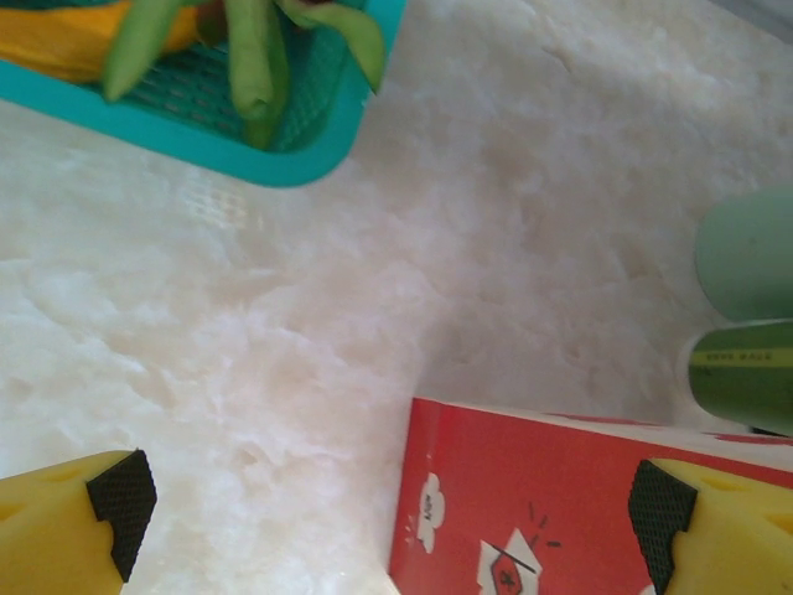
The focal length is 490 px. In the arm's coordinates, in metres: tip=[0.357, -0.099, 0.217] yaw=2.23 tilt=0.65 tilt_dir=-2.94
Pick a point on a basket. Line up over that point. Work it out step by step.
Basket: pixel (320, 108)
Going straight down, the gripper lands at: (280, 400)
Error right in the image ≈ 0.005 m
Error up in the image ≈ 0.135 m
Image right, in the arm's axes = (cos(yaw), sin(yaw)) = (cos(2.23), sin(2.23)) = (-0.612, 0.790)
Image up, in the arm's axes = (-sin(yaw), cos(yaw)) = (-0.790, -0.612)
Move = error right × image right + error up × image up = 0.005 × (-0.612, 0.790) + 0.135 × (-0.790, -0.612) = (-0.110, -0.079) m
New position = tip + move = (0.357, -0.099) + (-0.110, -0.079) = (0.247, -0.178) m
Length of the move = √((-0.110)² + (-0.079)²) = 0.135 m
Already lined up (within 0.02 m)? 0.135 ≥ 0.02, so no
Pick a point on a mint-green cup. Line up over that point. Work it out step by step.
Mint-green cup: pixel (745, 236)
Going straight down, the gripper lands at: (280, 400)
Error right in the image ≈ 0.319 m
Error up in the image ≈ 0.112 m
Image right, in the arm's axes = (cos(yaw), sin(yaw)) = (cos(2.23), sin(2.23)) = (-0.612, 0.790)
Image up, in the arm's axes = (-sin(yaw), cos(yaw)) = (-0.790, -0.612)
Move = error right × image right + error up × image up = 0.319 × (-0.612, 0.790) + 0.112 × (-0.790, -0.612) = (-0.284, 0.183) m
New position = tip + move = (0.357, -0.099) + (-0.284, 0.183) = (0.073, 0.084) m
Length of the move = √((-0.284)² + 0.183²) = 0.338 m
Already lined up (within 0.02 m)? 0.338 ≥ 0.02, so no
